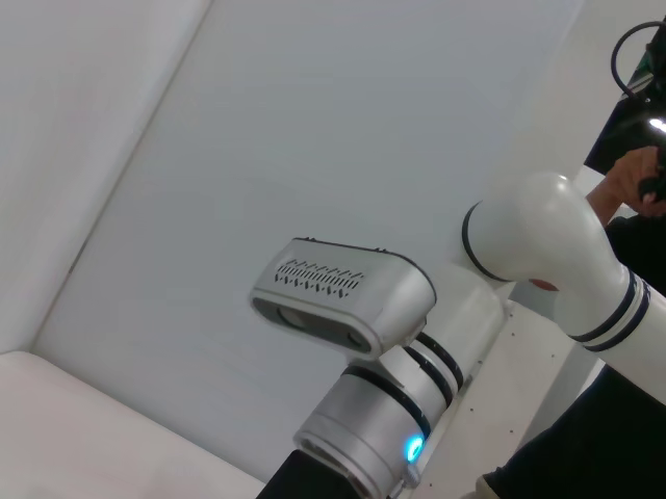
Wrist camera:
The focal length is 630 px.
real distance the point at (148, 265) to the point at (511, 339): 44.8 inches
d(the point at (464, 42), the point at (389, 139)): 5.4 inches
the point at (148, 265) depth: 29.5 inches
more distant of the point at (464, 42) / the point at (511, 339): the point at (511, 339)
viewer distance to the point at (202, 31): 29.0 inches
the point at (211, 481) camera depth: 26.8 inches
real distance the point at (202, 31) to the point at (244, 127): 4.7 inches
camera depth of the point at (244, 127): 29.0 inches
